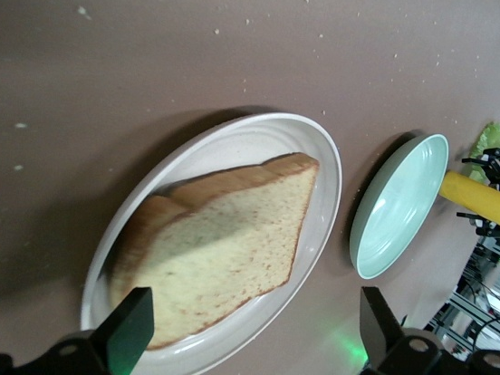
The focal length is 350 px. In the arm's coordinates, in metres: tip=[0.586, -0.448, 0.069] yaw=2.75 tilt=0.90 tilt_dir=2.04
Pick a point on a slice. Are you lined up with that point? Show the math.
Slice: pixel (216, 247)
Where the gripper would land if lowered vertically: (191, 231)
Error right in the picture ≈ 0.013 m
Error up in the picture ≈ -0.023 m
Picture right, in the arm's axes = (cos(yaw), sin(yaw)) = (cos(2.75), sin(2.75)) = (-0.924, 0.382)
Picture up, in the arm's axes = (-sin(yaw), cos(yaw)) = (-0.382, -0.924)
Move = error right × picture right + error up × picture up = 0.013 × (-0.924, 0.382) + (-0.023) × (-0.382, -0.924) = (-0.003, 0.026) m
Goal = tip + move = (0.586, -0.448) + (-0.003, 0.026) = (0.583, -0.422) m
Length of the move = √((-0.003)² + 0.026²) = 0.026 m
Lined up (within 0.02 m)? 0.026 ≥ 0.02, so no
